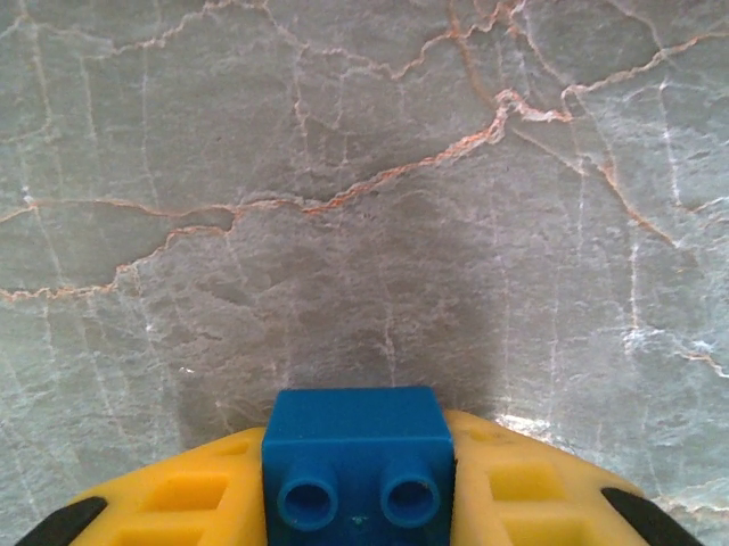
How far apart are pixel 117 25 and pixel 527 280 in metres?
0.088

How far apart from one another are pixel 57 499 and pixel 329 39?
0.354 feet

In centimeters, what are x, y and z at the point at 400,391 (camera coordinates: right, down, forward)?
(0.8, 2.3, 8.7)

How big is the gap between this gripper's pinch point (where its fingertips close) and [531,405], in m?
0.036

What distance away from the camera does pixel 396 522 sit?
6.8cm

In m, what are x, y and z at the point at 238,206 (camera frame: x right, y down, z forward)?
(-0.022, -0.013, 0.083)

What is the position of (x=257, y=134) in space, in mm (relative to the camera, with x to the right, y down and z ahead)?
(-18, -25, 81)

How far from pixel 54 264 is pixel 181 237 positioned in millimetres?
25

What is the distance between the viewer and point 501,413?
94mm

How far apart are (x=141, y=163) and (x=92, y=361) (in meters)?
0.040

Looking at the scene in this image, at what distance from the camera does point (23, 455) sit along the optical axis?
92mm

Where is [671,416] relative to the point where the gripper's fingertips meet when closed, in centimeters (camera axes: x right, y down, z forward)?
(6.6, -0.4, 0.2)

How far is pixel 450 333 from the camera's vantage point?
9.0cm

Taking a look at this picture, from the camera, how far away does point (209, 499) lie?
0.071m

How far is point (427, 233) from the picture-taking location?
86 millimetres

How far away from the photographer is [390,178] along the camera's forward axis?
8.3 centimetres

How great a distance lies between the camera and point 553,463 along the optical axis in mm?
69

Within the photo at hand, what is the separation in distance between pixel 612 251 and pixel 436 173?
0.039 m

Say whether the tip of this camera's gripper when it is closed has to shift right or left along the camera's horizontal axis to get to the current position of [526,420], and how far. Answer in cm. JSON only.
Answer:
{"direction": "right", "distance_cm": 3.4}

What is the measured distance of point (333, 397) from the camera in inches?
3.34

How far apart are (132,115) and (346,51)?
40 mm
